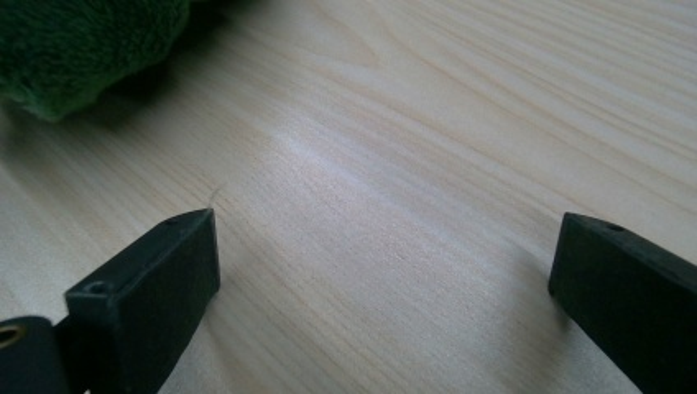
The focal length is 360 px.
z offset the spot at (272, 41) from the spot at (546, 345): 0.053 m
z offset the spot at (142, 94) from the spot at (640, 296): 0.071 m
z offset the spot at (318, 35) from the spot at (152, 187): 0.032 m
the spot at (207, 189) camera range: 0.113 m
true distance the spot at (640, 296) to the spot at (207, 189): 0.110 m
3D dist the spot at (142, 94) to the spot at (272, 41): 0.054 m
